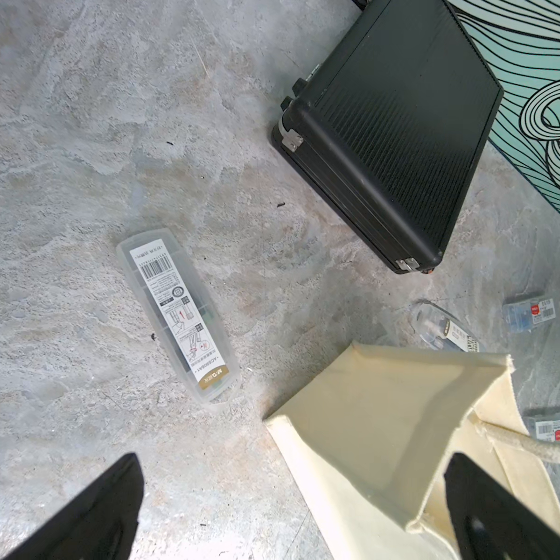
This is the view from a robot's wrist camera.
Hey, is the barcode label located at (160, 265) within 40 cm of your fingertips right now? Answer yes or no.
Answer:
yes
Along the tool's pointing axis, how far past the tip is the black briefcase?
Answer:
Looks like 27.8 cm.
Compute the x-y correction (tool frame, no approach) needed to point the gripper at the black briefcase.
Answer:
You'd go 8.7 cm right and 7.6 cm up.
